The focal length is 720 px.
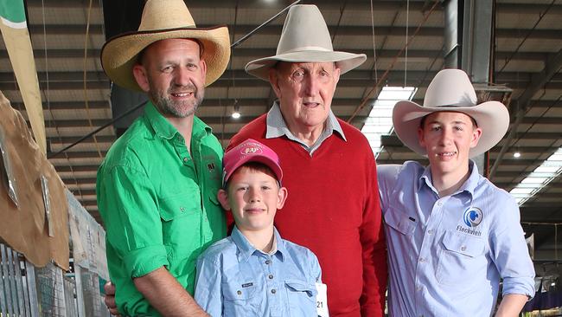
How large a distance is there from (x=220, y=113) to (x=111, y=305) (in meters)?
13.6

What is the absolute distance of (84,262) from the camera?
4.36 metres

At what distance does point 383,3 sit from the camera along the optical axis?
38.9ft

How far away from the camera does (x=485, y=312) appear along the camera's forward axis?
2676 mm

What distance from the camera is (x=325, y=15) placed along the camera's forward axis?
39.4 ft

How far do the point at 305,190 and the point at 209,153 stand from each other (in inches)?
17.0

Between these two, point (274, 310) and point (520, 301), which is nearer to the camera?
point (274, 310)

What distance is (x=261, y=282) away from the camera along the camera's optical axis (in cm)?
222

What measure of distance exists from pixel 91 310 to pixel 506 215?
3035mm

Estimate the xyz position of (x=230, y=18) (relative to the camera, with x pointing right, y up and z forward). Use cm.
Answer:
(-82, 226, 1159)

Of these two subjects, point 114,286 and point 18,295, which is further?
point 18,295

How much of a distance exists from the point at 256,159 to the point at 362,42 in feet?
36.5

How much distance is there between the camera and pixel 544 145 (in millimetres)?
19234

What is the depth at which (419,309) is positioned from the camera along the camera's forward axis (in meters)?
2.68

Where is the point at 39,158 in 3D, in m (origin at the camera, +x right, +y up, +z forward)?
(-1.12, 0.00, 3.34)

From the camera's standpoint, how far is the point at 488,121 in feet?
9.73

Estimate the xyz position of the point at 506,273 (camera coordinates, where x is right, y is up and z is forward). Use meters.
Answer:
(0.82, -0.42, 2.62)

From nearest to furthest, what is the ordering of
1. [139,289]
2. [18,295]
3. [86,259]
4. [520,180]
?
1. [139,289]
2. [18,295]
3. [86,259]
4. [520,180]

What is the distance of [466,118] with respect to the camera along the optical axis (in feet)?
9.27

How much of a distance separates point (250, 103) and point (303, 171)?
12920mm

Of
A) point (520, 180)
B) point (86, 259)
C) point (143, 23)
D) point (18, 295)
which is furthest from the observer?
point (520, 180)

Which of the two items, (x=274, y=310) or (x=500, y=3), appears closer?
(x=274, y=310)

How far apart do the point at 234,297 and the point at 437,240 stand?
3.00ft
